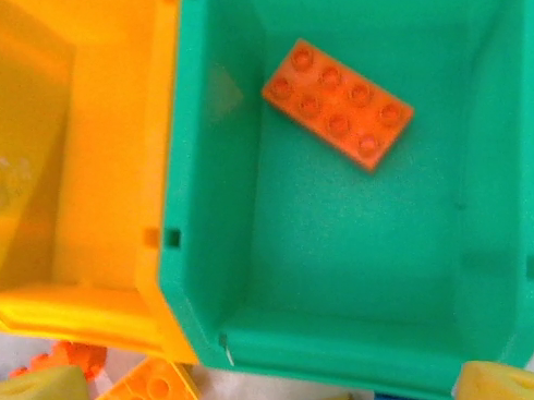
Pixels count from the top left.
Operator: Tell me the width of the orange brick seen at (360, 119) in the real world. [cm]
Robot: 3.2 centimetres
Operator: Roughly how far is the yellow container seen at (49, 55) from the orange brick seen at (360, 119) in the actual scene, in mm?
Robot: 176 millimetres
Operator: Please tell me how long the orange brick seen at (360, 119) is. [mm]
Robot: 64 millimetres
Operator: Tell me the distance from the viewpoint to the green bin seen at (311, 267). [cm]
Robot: 21.0 centimetres
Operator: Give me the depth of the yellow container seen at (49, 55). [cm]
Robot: 23.7 centimetres
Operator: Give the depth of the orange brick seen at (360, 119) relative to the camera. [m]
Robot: 0.190 metres
